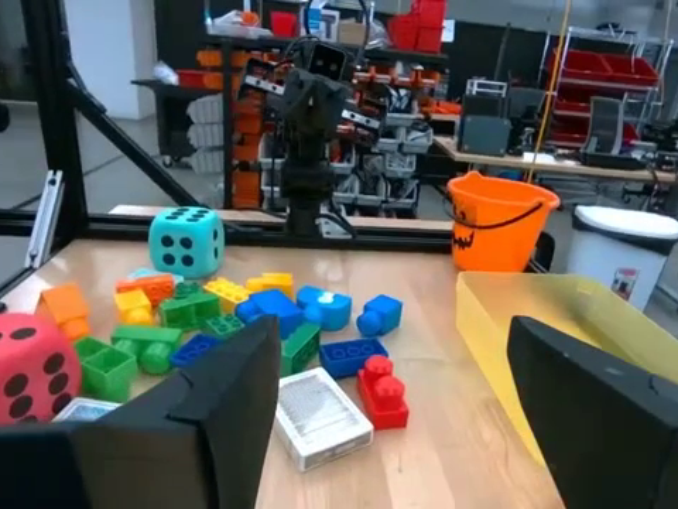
### Straight-line distance, the spot at (177, 337) to the spot at (60, 352) (feet)? Digits only.
0.3

### Is the spot at (526, 116) at a shallower depth than the spot at (177, 337)? (Y/N)
N

### Distance of the spot at (349, 30) from camera < 17 feet? (Y/N)
Y

### What is the depth value of the spot at (372, 78) (feet)? Digits only.
7.0

